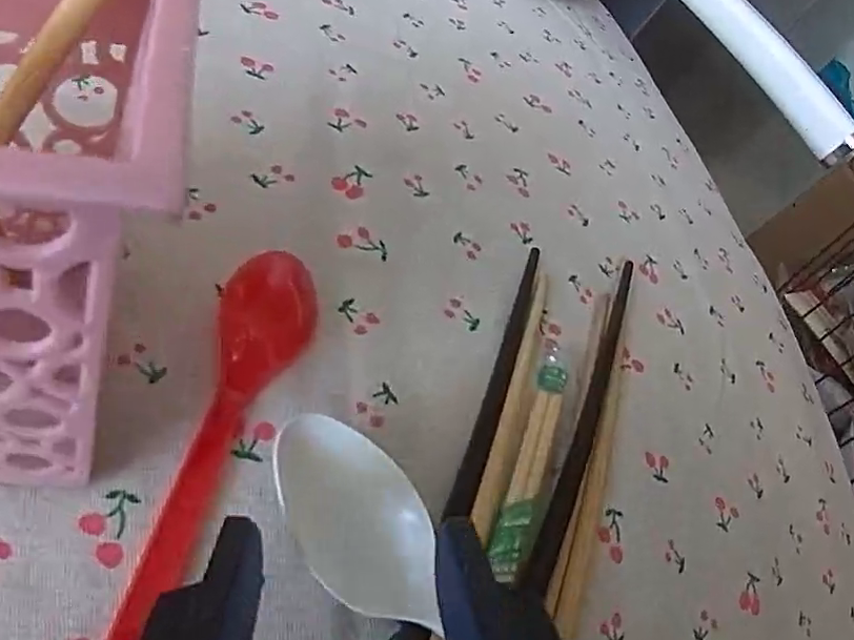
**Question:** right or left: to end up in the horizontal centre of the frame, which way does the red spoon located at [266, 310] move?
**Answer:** right

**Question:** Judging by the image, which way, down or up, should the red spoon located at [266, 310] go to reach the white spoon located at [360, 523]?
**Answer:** down

